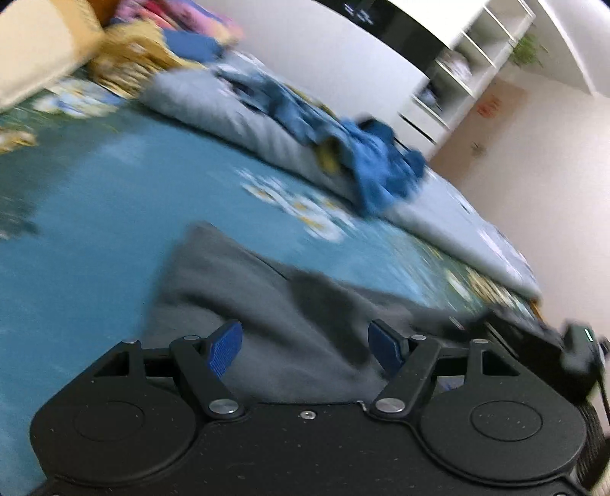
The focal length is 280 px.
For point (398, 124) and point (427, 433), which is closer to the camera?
point (427, 433)

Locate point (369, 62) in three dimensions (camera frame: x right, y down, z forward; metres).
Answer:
(0.384, -1.228, 1.498)

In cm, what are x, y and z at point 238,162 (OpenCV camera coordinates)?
(-12.0, -15.3, 45.0)

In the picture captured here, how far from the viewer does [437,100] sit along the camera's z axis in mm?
1892

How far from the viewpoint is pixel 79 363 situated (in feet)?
0.426

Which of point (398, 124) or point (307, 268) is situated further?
point (398, 124)

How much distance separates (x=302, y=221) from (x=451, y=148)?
138.76 inches

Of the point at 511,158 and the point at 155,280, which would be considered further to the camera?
the point at 511,158

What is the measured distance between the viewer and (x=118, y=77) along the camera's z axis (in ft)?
1.322

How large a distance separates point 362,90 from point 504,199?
181.7 cm

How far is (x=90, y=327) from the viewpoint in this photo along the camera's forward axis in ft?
0.500

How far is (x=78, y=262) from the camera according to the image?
178 millimetres

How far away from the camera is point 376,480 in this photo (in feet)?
0.124

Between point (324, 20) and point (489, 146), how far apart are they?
236.7cm

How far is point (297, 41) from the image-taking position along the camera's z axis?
1389mm

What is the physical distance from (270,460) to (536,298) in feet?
4.361

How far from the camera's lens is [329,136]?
48.7 centimetres
